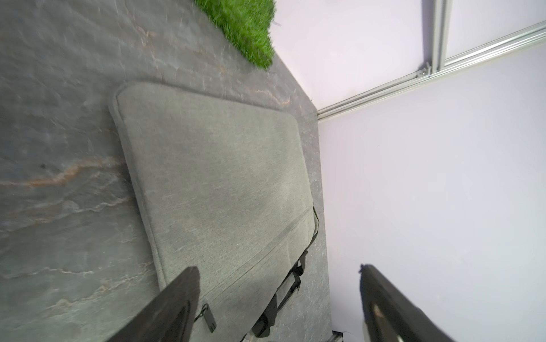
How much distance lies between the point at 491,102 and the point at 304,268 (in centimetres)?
67.4

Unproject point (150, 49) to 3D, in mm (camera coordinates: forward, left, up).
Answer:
(246, 158, 144)

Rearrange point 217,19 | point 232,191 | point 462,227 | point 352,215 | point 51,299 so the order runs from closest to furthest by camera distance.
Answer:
1. point 51,299
2. point 232,191
3. point 217,19
4. point 462,227
5. point 352,215

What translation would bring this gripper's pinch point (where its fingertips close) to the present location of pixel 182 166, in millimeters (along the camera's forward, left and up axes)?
(118, 101, 53)

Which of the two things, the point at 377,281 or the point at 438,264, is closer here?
the point at 377,281

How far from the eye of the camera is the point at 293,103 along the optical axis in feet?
1.964

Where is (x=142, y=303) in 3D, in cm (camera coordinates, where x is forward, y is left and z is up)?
(19.3, 13.2, -12.8)

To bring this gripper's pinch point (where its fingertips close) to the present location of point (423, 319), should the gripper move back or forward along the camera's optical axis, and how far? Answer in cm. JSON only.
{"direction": "back", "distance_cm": 3.3}

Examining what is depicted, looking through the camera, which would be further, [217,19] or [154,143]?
[217,19]

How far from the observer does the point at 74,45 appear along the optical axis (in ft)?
0.606

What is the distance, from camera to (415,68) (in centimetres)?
63.2

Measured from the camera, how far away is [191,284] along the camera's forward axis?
8.7 cm

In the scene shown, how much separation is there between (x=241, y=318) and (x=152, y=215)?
163 mm

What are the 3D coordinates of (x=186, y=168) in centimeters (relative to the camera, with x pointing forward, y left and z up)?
(21.5, 9.8, 0.0)

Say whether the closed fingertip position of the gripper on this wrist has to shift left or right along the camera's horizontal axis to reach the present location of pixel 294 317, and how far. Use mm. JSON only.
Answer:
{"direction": "right", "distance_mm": 45}

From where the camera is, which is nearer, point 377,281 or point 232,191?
point 377,281

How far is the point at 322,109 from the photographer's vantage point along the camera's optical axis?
80.4cm

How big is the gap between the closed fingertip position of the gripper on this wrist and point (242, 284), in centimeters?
18.0

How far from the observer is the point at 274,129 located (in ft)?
1.240

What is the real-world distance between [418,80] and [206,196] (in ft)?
2.474

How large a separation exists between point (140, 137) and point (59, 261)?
0.112m

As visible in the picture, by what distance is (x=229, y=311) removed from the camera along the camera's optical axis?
226mm

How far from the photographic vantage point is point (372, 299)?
3.24 inches

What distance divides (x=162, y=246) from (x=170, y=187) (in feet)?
0.179

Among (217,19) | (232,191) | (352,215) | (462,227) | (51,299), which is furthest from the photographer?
(352,215)

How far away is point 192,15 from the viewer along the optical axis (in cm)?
31.0

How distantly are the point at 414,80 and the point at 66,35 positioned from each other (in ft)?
2.702
